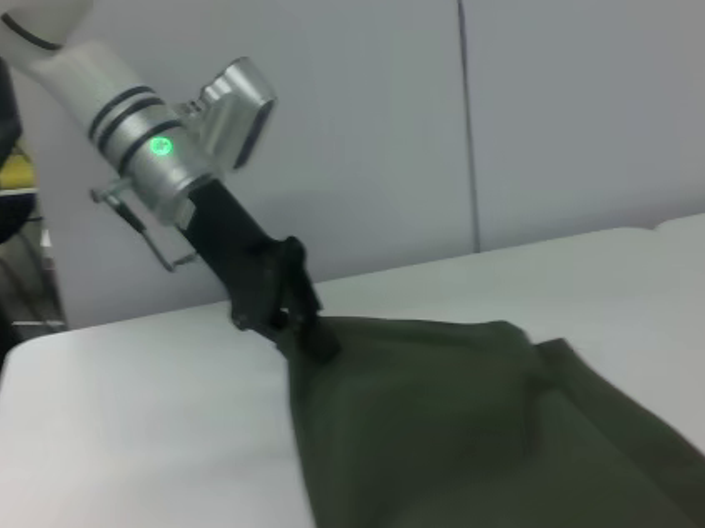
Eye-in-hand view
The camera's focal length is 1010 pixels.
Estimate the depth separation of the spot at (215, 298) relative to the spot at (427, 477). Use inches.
14.1 inches.
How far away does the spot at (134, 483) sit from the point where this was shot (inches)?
26.0 inches.
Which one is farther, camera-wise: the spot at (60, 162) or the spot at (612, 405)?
The spot at (60, 162).
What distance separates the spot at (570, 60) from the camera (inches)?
35.9 inches.
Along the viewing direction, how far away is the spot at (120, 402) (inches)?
30.4 inches.
